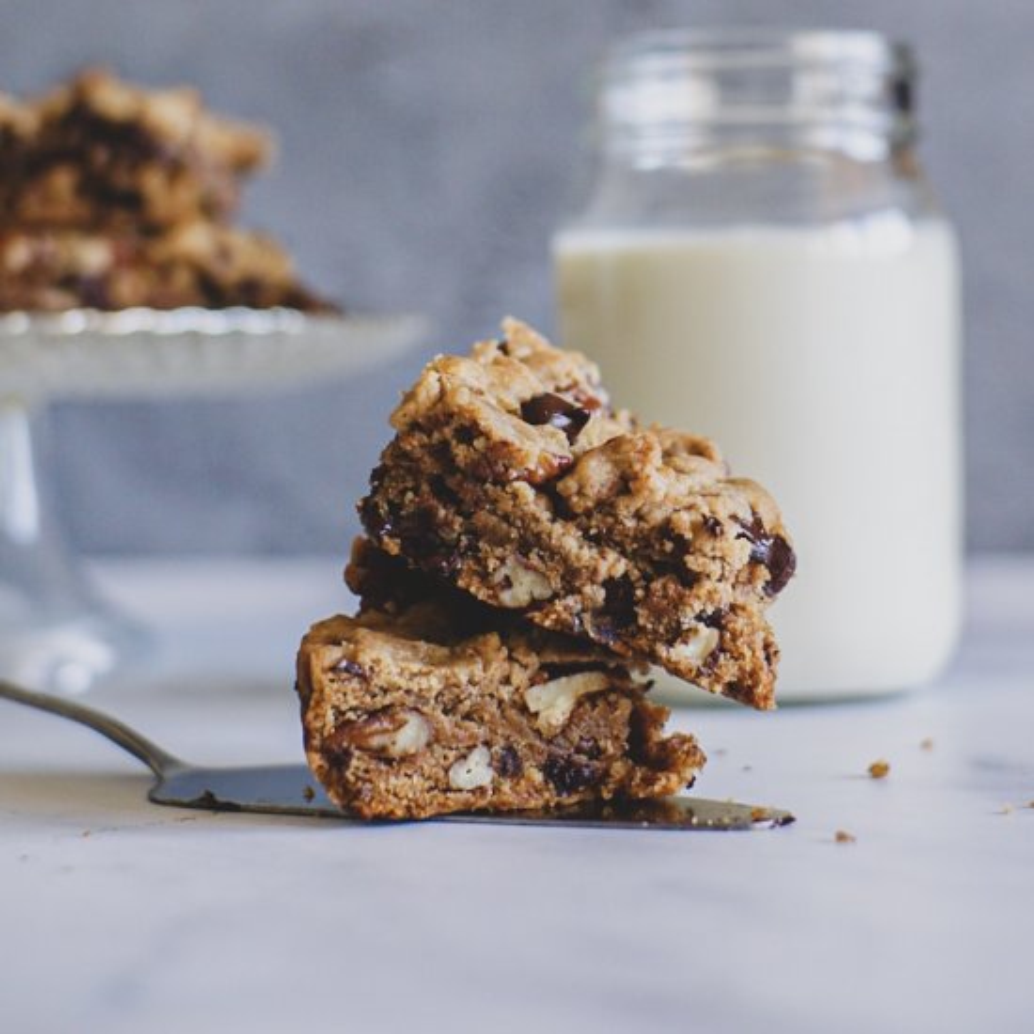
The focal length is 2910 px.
[request] open gripper how much for the glass jar @ (790, 318)? Roughly is fine.
[reply] 7 cm
[request] How far away does the spatula blade @ (318, 805) sit from the point where this was shot? Roughly is fine.
[reply] 45 cm
[request] Is it the chopped nut @ (390, 732) or the glass jar @ (790, 318) that's farther from the camera?
[reply] the glass jar
[request] Please tell me how long the chocolate chip @ (769, 555) is. Roughly is fine.
[reply] 1 cm
[request] Estimate the distance that separates the chocolate chip @ (769, 555) and the spatula blade @ (318, 805). Roughly is fine.
[reply] 8 cm
[request] How far does the glass jar @ (790, 318) extend at its longest? Roughly is fine.
[reply] 13 cm
[request] Taking depth into account, what's the distance between the glass jar @ (790, 318) and the chopped nut @ (390, 732)? Roughly is fine.
[reply] 15 cm
[request] wondering how long the spatula blade @ (318, 805) is
Roughly is fine.
[reply] 10 cm
